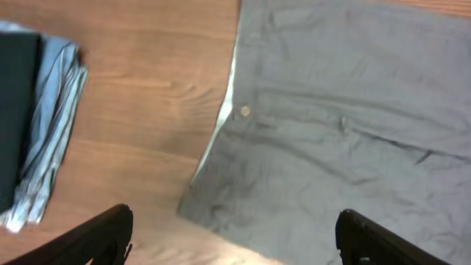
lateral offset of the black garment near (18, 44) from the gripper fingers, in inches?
11.3 inches left
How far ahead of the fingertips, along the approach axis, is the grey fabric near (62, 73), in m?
roughly 0.293 metres
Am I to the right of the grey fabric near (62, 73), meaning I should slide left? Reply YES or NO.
YES
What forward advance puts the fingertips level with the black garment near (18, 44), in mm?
roughly 261 millimetres
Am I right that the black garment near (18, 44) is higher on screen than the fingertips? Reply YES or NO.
YES
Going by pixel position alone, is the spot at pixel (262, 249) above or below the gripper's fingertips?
below
